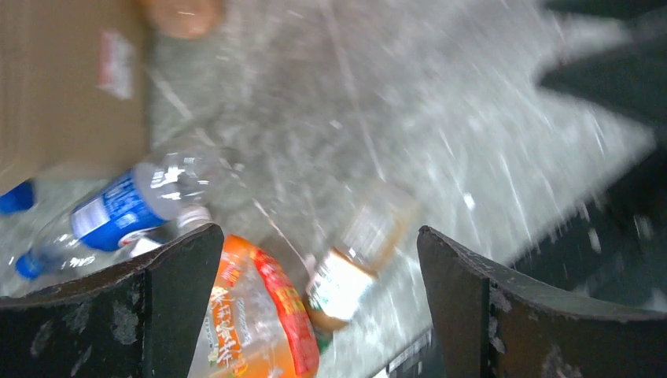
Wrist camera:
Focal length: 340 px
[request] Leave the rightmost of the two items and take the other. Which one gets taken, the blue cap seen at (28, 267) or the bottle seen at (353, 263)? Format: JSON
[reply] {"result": "the blue cap"}
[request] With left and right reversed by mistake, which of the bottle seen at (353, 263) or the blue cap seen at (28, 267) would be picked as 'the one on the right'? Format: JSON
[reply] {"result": "the blue cap"}
